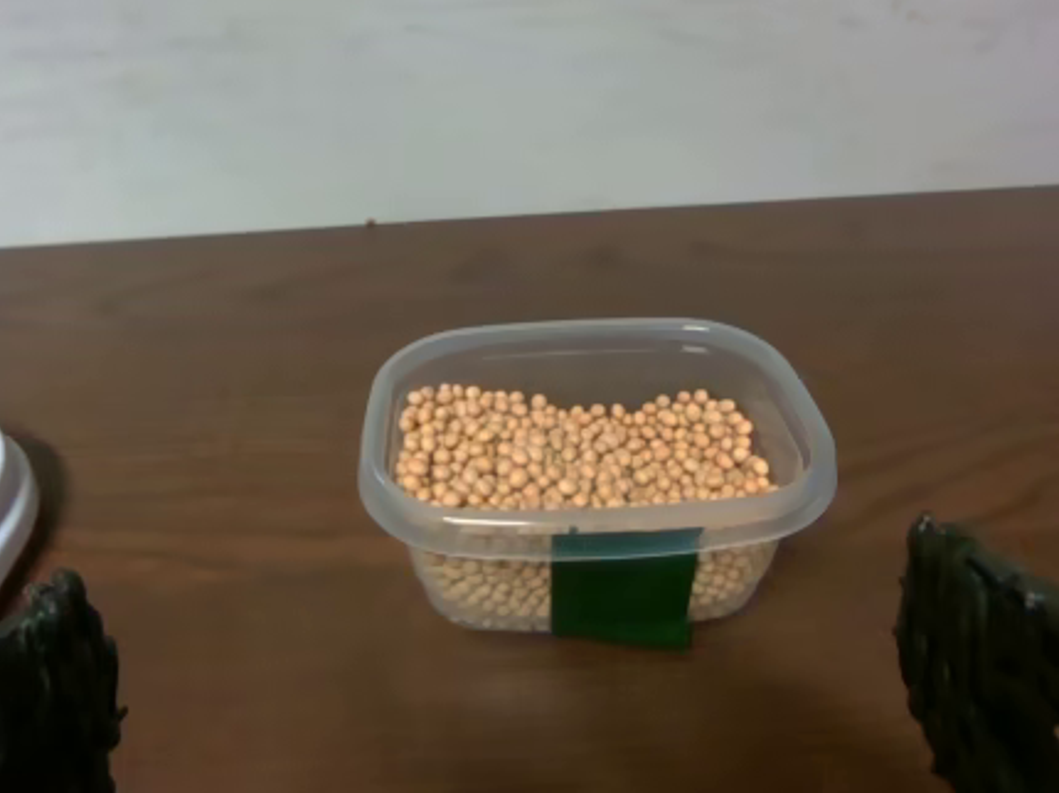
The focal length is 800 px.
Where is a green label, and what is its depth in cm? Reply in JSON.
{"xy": [621, 597], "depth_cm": 26.4}
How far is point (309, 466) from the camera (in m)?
0.379
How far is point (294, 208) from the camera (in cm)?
60.8
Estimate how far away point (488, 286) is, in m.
0.524
